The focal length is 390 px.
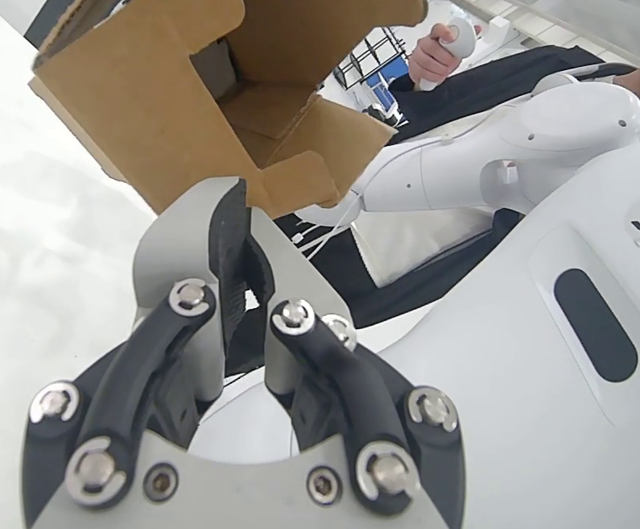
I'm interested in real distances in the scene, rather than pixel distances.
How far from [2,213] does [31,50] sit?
1.057ft

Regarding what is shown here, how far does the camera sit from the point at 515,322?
27.9 centimetres

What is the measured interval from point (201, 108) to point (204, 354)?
75 millimetres

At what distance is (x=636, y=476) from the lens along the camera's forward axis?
0.20m

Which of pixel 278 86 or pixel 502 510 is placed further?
pixel 502 510

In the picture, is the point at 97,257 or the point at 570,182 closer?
the point at 570,182

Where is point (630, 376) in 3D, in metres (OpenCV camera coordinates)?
(0.149, 0.053, 0.213)

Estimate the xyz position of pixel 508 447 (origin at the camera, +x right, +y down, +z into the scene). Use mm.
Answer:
(106, 104, 251)

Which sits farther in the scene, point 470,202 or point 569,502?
point 470,202

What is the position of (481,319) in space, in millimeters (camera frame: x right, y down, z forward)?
(113, 38, 304)

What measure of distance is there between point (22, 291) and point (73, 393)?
0.44 meters

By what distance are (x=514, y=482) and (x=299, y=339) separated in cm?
21.7

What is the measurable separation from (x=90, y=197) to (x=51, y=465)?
0.56m

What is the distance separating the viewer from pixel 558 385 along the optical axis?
243mm

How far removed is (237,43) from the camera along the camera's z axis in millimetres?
161

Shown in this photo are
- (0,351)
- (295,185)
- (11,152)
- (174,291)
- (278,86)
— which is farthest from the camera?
(11,152)

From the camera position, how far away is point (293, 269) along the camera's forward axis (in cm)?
10.8

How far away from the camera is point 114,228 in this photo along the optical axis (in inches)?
21.16

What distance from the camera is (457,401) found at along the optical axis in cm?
28.8

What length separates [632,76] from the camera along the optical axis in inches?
26.11

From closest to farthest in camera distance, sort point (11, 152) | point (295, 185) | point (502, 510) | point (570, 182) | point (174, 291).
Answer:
point (174, 291) → point (295, 185) → point (502, 510) → point (570, 182) → point (11, 152)

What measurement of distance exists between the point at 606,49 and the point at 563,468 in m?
6.79

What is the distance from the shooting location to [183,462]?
6.2cm
